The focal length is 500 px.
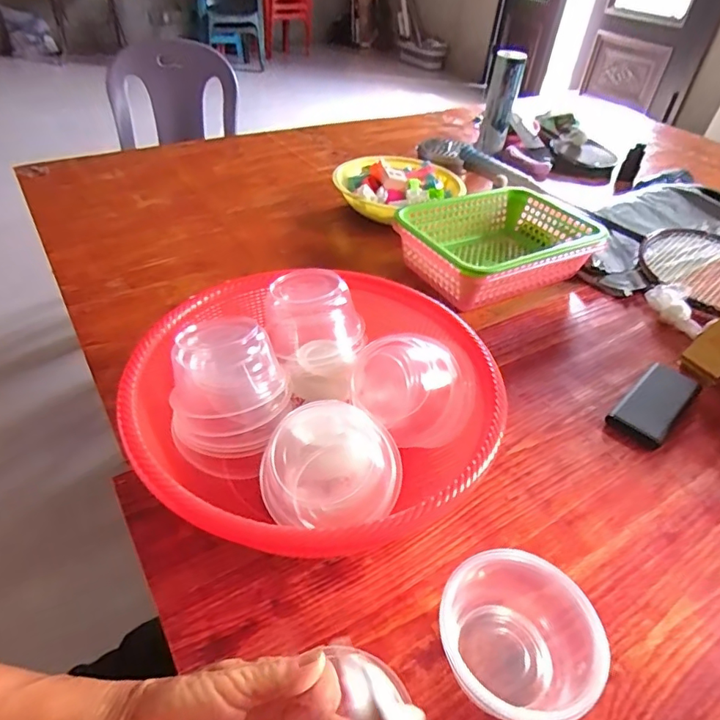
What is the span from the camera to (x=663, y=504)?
0.533 metres

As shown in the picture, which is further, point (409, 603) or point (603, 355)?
point (603, 355)

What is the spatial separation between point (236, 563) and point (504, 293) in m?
0.554

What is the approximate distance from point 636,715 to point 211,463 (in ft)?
1.332

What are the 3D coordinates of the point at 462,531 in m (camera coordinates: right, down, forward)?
(0.100, 0.168, 0.494)

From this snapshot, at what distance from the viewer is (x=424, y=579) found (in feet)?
1.496

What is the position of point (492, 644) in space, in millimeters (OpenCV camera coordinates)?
(108, 234, 415)

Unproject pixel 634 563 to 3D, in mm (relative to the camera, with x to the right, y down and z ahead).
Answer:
(260, 193, 481)

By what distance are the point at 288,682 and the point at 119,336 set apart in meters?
0.548

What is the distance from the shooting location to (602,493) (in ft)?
1.763

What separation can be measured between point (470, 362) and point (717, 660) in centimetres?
32.2

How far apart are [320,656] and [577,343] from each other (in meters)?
0.593

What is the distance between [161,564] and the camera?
0.449m

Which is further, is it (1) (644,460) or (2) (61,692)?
(1) (644,460)

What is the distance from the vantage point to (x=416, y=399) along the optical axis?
50.4cm

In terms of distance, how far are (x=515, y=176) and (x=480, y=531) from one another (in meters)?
0.803

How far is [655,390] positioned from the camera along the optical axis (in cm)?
65.0

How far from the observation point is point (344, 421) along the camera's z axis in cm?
43.2

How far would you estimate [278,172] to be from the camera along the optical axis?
1160 millimetres

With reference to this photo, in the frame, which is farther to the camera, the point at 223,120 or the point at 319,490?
the point at 223,120

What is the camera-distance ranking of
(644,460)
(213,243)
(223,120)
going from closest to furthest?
1. (644,460)
2. (213,243)
3. (223,120)

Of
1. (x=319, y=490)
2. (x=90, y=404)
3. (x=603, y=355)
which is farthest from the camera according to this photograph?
(x=90, y=404)

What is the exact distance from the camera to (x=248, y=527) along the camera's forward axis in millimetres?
353
